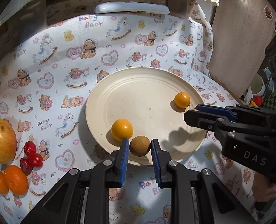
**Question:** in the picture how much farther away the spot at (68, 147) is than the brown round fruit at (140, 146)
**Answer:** 1.1 in

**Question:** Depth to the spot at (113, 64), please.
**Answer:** 8.3 in

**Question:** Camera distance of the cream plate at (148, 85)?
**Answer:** 8.7 in

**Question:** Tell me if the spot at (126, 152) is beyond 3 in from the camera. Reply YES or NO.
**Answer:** YES

